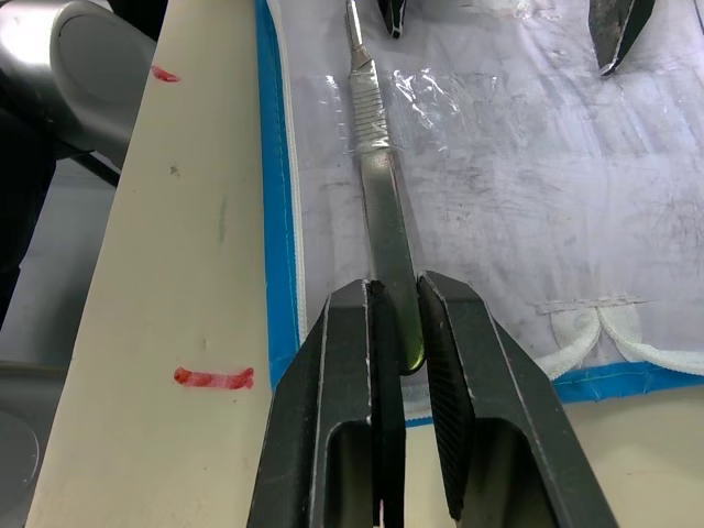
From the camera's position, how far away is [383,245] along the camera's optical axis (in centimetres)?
11.8

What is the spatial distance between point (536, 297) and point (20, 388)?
0.262 metres

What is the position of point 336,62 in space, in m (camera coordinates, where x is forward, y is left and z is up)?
(0.145, 0.005, 0.067)

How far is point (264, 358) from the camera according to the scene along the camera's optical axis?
0.119 meters

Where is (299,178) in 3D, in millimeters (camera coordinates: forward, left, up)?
(131, 16, 25)

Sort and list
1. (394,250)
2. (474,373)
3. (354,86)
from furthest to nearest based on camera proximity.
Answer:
(354,86) → (394,250) → (474,373)

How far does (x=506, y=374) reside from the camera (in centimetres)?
6.4

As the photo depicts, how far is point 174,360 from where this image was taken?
0.386 feet

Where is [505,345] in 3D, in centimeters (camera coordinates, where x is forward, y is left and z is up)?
(6.8, -2.4, -1.4)

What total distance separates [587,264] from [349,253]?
0.074 meters

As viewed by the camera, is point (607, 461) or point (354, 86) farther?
point (354, 86)

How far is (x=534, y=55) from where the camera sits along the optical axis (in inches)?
6.16

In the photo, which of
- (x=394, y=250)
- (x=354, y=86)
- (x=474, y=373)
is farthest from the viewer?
(x=354, y=86)

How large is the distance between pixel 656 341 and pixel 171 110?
170 mm

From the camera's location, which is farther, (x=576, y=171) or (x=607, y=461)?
(x=576, y=171)

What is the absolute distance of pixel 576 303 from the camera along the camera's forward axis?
5.02 inches

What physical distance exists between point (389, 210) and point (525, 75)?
79 mm

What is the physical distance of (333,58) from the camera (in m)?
0.145

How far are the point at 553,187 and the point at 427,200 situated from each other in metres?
0.044

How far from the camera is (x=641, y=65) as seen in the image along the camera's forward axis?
16.0cm

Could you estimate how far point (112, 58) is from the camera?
285mm

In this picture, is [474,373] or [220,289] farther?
[220,289]

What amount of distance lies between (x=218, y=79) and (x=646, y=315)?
15.7 centimetres
